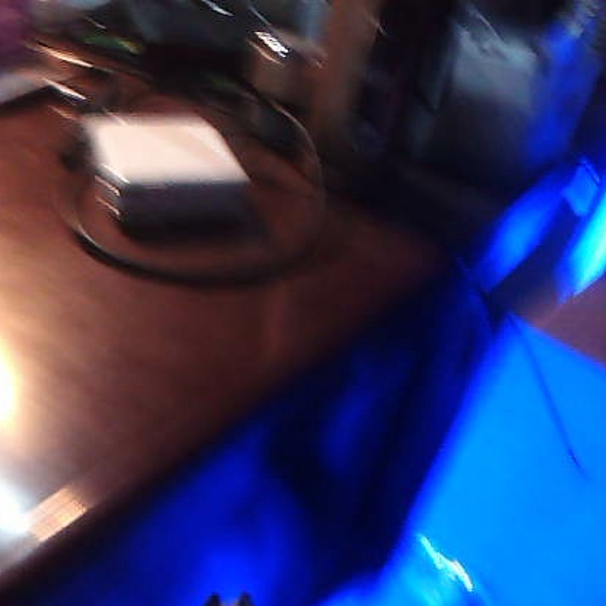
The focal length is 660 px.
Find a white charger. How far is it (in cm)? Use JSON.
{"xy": [167, 168], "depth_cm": 38.4}
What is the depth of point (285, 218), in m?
0.420
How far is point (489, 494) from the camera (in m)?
0.360
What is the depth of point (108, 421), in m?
0.264
